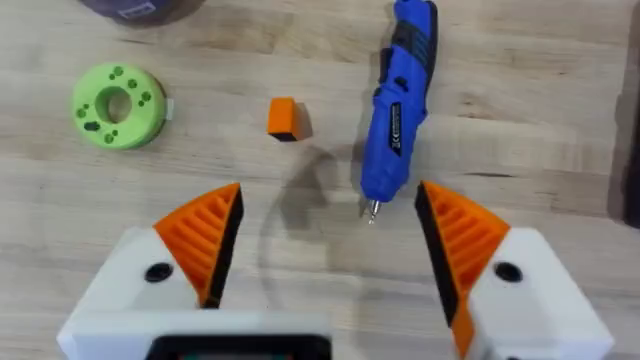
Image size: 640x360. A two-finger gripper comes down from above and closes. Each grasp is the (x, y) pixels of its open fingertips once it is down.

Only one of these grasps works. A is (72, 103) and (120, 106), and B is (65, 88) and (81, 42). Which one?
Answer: A

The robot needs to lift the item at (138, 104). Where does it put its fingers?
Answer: [[124, 106], [138, 59]]

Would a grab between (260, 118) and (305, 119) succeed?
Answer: Yes

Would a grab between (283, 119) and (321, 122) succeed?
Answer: No

